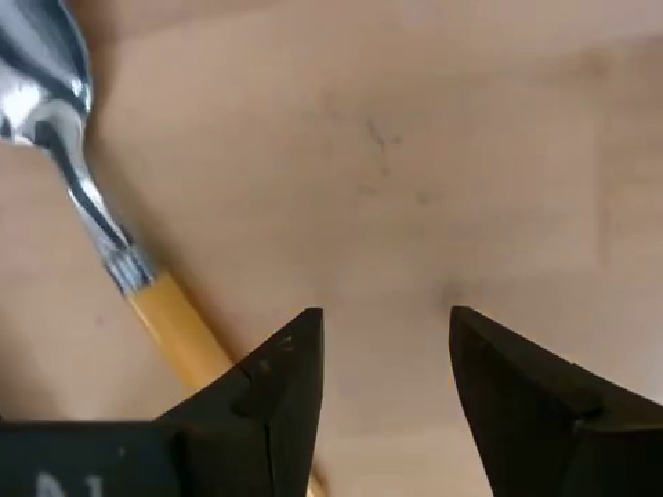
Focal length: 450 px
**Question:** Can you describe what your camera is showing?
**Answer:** A metal spoon with a yellow-orange handle lies on a light wooden surface, with my two dark gripper fingers visible at the bottom.

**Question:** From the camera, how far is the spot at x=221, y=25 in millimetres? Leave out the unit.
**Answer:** 86

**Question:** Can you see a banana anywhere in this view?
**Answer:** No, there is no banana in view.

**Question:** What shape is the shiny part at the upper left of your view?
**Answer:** It has a rounded, oval shape that narrows into a thin neck, though part of it is cut off by the edge of the view.

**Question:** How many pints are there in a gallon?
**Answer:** Eight pints.

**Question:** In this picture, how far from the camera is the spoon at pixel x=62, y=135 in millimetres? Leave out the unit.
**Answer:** 99

